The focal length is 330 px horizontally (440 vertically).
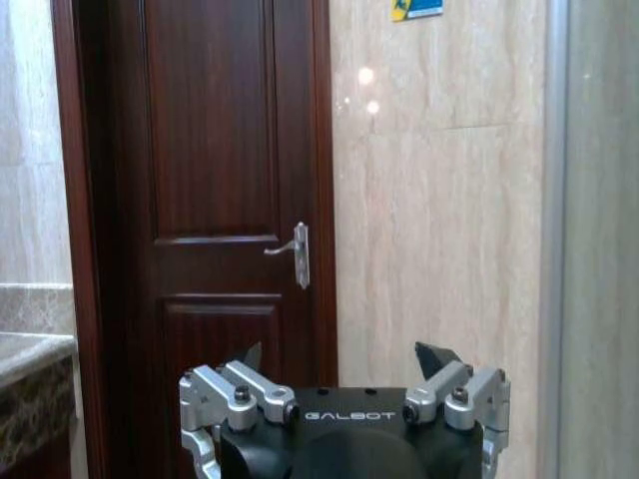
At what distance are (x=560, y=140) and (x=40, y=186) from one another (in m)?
1.468

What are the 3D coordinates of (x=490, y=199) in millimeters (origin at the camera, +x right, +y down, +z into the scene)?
(407, -85, 780)

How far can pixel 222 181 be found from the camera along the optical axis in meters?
1.015

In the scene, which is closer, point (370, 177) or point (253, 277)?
point (370, 177)

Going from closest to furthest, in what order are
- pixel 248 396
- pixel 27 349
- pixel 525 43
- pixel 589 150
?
pixel 248 396, pixel 589 150, pixel 525 43, pixel 27 349

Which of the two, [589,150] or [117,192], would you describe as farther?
[117,192]

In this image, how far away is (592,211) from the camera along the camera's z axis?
0.667 m

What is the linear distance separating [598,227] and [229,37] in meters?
1.014

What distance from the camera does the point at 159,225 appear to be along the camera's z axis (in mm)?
1062

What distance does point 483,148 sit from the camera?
775 millimetres

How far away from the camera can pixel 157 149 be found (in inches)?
41.08

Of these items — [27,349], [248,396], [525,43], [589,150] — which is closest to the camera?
[248,396]

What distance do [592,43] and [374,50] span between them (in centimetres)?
45.1

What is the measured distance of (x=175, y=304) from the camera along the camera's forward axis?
1.072m

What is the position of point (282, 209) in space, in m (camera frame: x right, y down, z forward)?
(-0.123, -0.084, 0.986)

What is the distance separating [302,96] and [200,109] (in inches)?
12.91

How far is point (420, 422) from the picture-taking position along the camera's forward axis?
0.114 meters

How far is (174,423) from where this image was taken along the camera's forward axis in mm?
1106

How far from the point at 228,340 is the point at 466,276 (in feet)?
2.395

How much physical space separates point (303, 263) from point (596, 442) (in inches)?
30.30

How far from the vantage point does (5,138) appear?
103.5 cm

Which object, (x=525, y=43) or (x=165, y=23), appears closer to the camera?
(x=525, y=43)

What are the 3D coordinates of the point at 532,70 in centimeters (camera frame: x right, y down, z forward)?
(48.7, -30.6, 74.5)
